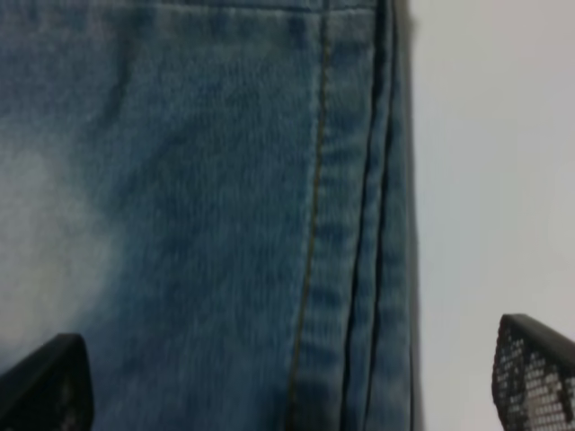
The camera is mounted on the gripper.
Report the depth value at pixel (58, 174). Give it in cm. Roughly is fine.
About 21 cm
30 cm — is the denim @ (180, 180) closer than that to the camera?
Yep
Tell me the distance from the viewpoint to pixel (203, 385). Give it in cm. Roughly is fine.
About 19 cm
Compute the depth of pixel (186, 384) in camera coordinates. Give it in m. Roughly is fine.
About 0.19 m
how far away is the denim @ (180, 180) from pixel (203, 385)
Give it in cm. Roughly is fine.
About 7 cm
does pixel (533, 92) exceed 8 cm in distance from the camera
Yep
